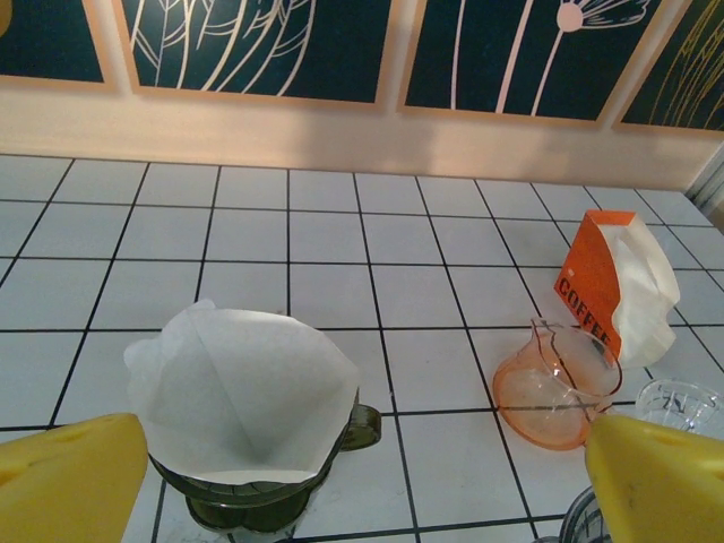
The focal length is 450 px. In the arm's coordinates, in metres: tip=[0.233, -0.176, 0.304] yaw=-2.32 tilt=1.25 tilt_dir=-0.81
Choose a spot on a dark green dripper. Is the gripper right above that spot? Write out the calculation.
Dark green dripper: at (242, 498)
Going straight down, the gripper lands: below the picture
Gap right in the picture ≈ -0.034 m
Gap up in the picture ≈ 0.026 m
Picture right, in the arm's axes = (cos(yaw), sin(yaw)) = (cos(-2.32), sin(-2.32)) = (-0.681, -0.732)
Picture up, in the arm's axes = (-sin(yaw), cos(yaw)) = (0.732, -0.681)
Move = gap right × picture right + gap up × picture up = -0.034 × (-0.681, -0.732) + 0.026 × (0.732, -0.681) = (0.042, 0.007) m
New position = tip + move = (0.233, -0.176) + (0.042, 0.007) = (0.275, -0.169) m
Length of the move = √(0.042² + 0.007²) = 0.043 m
Lined up (within 0.02 m)? 0.043 ≥ 0.02, so no
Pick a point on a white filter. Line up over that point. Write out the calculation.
White filter: at (239, 386)
Going straight down, the gripper lands: below the picture
Gap right in the picture ≈ -0.048 m
Gap up in the picture ≈ 0.094 m
Picture right, in the arm's axes = (cos(yaw), sin(yaw)) = (cos(-2.32), sin(-2.32)) = (-0.681, -0.732)
Picture up, in the arm's axes = (-sin(yaw), cos(yaw)) = (0.732, -0.681)
Move = gap right × picture right + gap up × picture up = -0.048 × (-0.681, -0.732) + 0.094 × (0.732, -0.681) = (0.101, -0.029) m
New position = tip + move = (0.233, -0.176) + (0.101, -0.029) = (0.334, -0.205) m
Length of the move = √(0.101² + (-0.029)²) = 0.105 m
Lined up already (within 0.02 m)? 0.105 ≥ 0.02, so no
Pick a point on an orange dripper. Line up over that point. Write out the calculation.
Orange dripper: at (554, 390)
Going straight down, the gripper lands: below the picture
Gap right in the picture ≈ 0.251 m
Gap up in the picture ≈ 0.200 m
Picture right, in the arm's axes = (cos(yaw), sin(yaw)) = (cos(-2.32), sin(-2.32)) = (-0.681, -0.732)
Picture up, in the arm's axes = (-sin(yaw), cos(yaw)) = (0.732, -0.681)
Move = gap right × picture right + gap up × picture up = 0.251 × (-0.681, -0.732) + 0.200 × (0.732, -0.681) = (-0.025, -0.320) m
New position = tip + move = (0.233, -0.176) + (-0.025, -0.320) = (0.208, -0.496) m
Length of the move = √((-0.025)² + (-0.320)²) = 0.321 m
Lined up already (within 0.02 m)? 0.321 ≥ 0.02, so no
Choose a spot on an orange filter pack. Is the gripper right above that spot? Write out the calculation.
Orange filter pack: at (617, 284)
Going straight down, the gripper lands: below the picture
Gap right in the picture ≈ 0.296 m
Gap up in the picture ≈ 0.273 m
Picture right, in the arm's axes = (cos(yaw), sin(yaw)) = (cos(-2.32), sin(-2.32)) = (-0.681, -0.732)
Picture up, in the arm's axes = (-sin(yaw), cos(yaw)) = (0.732, -0.681)
Move = gap right × picture right + gap up × picture up = 0.296 × (-0.681, -0.732) + 0.273 × (0.732, -0.681) = (-0.002, -0.403) m
New position = tip + move = (0.233, -0.176) + (-0.002, -0.403) = (0.231, -0.579) m
Length of the move = √((-0.002)² + (-0.403)²) = 0.403 m
Lined up (within 0.02 m)? 0.403 ≥ 0.02, so no
